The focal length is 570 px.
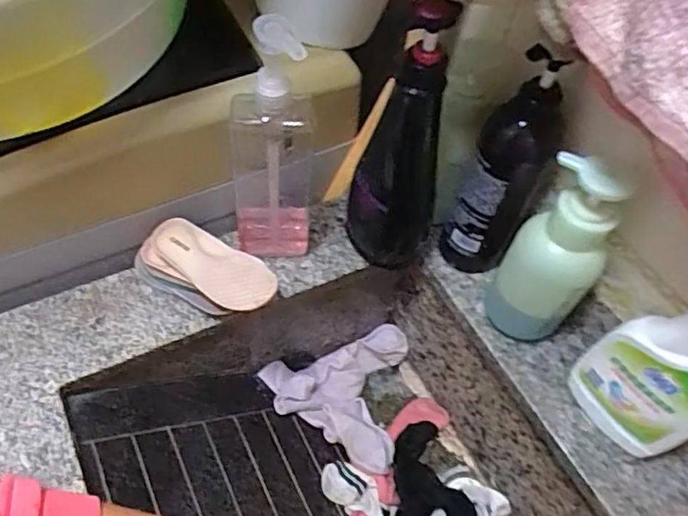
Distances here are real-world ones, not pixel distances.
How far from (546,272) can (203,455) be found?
1.240 feet

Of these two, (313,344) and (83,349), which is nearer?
(83,349)

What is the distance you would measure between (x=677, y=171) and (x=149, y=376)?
485 millimetres

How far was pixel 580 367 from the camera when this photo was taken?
1.789ft

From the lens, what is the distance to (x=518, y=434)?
0.608 m

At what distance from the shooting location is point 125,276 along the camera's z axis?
589 millimetres

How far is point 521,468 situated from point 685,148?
0.395 meters

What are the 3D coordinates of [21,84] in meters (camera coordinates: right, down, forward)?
(-0.249, -0.133, 0.432)

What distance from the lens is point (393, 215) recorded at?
0.606 metres

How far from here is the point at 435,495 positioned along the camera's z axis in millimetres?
659

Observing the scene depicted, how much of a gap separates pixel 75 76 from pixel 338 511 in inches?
19.79

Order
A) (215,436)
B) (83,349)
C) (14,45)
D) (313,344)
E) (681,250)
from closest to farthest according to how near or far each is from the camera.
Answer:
(14,45) → (681,250) → (83,349) → (215,436) → (313,344)

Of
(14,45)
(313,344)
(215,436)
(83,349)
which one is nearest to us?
(14,45)

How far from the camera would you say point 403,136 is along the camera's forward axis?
53.6 centimetres

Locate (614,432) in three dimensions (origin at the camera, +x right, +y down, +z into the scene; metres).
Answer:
(0.240, 0.158, 0.530)

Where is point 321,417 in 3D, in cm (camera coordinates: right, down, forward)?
(-2.9, 19.9, 69.7)

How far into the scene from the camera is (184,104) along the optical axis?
54.8 cm

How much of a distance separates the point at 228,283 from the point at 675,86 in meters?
0.383

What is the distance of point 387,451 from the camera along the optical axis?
2.185 feet

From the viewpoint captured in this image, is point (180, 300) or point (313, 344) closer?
point (180, 300)

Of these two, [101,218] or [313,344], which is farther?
[313,344]

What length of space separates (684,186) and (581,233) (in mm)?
98

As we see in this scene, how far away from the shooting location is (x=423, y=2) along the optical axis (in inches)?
18.27
